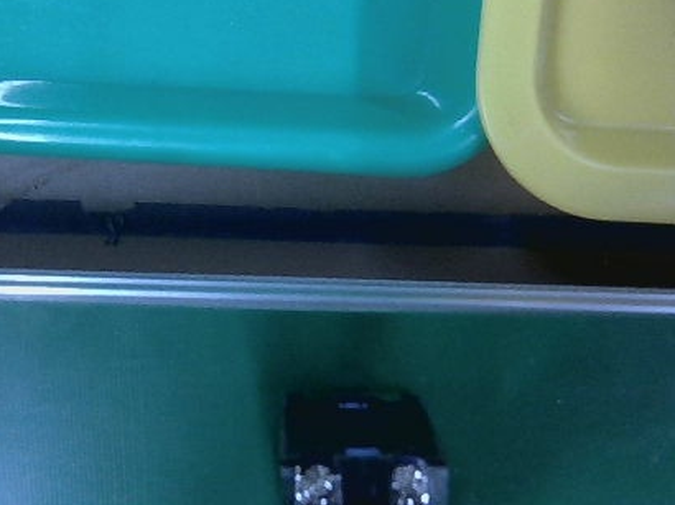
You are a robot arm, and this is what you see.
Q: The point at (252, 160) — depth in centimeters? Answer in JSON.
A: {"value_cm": 19.7}
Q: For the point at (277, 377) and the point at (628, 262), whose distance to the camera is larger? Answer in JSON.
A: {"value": "point at (628, 262)"}
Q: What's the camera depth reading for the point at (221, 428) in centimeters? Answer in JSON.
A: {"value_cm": 16.5}
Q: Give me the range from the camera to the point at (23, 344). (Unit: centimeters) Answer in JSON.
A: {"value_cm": 16.0}
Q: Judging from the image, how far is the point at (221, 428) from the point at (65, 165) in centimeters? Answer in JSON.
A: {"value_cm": 10.0}
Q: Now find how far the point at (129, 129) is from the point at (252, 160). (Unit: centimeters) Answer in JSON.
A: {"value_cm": 3.2}
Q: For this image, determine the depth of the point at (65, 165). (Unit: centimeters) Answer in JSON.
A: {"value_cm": 22.0}
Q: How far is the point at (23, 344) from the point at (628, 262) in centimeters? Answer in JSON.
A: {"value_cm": 16.9}
